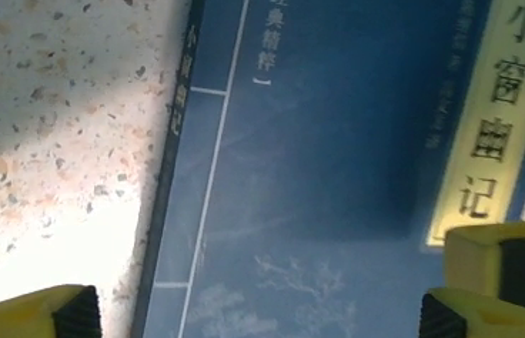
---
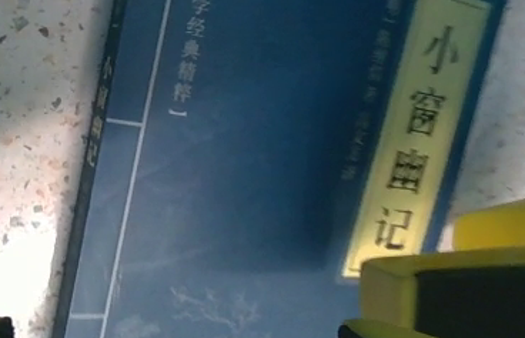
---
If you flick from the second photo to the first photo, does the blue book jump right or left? right
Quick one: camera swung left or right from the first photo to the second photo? right
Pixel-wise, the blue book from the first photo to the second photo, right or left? left
